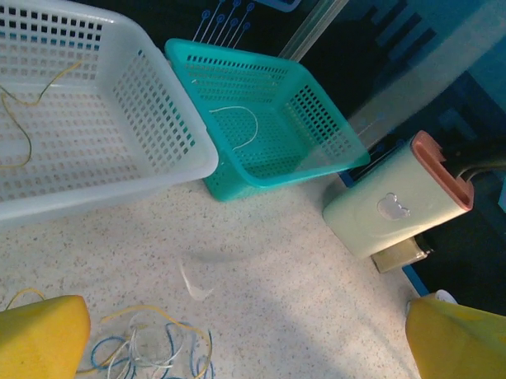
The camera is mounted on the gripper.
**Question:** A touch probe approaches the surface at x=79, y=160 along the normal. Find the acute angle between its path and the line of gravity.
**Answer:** 0°

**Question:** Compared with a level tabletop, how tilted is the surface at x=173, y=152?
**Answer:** 76°

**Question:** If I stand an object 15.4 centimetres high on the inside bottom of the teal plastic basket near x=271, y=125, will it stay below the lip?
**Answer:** no

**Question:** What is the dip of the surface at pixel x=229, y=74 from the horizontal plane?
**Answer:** 81°

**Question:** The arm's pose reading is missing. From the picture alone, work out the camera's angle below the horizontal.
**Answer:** 40°

